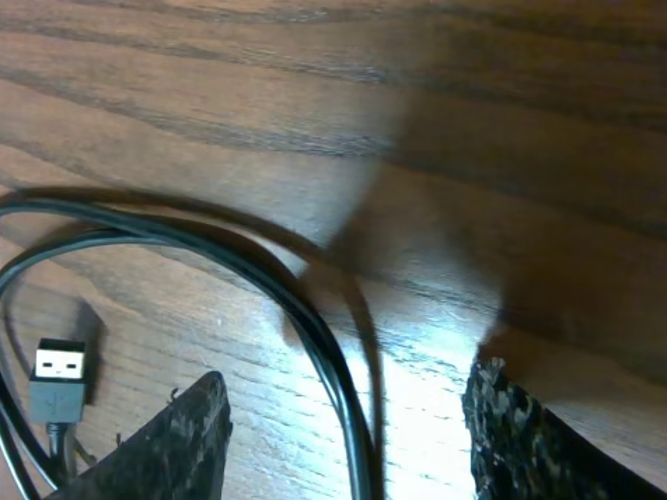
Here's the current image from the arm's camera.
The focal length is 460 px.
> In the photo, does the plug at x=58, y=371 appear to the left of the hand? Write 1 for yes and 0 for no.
1
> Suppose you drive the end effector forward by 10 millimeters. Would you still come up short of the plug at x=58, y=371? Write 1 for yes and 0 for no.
1
